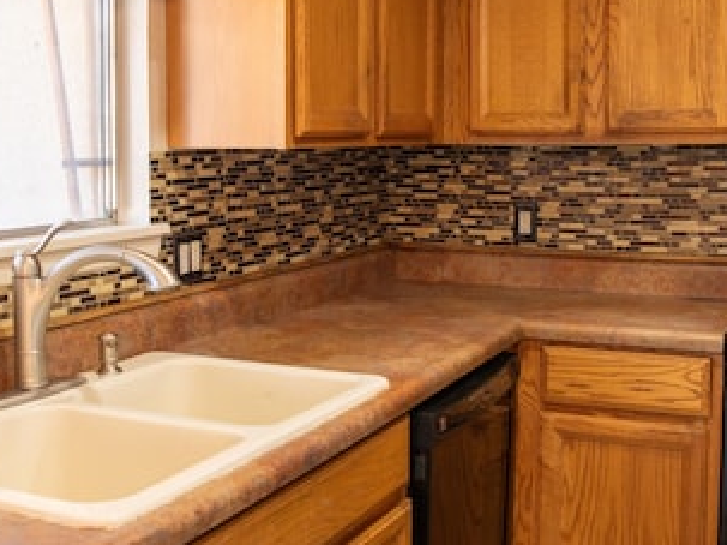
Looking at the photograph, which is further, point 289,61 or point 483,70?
point 483,70

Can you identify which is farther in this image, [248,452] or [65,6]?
[65,6]

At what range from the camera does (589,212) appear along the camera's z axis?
10.2 feet

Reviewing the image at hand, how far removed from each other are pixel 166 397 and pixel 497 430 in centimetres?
80

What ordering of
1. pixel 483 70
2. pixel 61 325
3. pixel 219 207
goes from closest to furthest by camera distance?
pixel 61 325 < pixel 219 207 < pixel 483 70

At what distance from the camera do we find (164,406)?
6.77ft

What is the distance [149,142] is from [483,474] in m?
1.03

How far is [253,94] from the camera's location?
2223 millimetres

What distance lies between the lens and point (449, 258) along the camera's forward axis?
3288 millimetres

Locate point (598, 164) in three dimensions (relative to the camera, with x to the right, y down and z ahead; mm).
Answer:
(685, -316, 3091)

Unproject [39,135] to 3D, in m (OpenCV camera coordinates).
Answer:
(-0.65, -0.27, 2.11)

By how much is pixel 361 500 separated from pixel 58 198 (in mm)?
895

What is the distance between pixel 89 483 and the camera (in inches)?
70.0

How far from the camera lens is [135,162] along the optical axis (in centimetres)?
227

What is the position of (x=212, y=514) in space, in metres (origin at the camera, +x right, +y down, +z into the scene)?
(-0.19, 0.31, 1.36)

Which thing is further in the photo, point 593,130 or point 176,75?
point 593,130

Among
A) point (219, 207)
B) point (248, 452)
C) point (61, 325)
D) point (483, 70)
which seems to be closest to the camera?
point (248, 452)

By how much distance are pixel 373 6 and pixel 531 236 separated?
95 cm

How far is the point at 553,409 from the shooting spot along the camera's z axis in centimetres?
264

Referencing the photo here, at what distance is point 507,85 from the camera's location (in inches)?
116

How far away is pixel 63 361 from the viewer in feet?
6.49

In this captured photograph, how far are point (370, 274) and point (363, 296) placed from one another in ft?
0.53

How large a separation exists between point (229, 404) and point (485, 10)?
143 centimetres
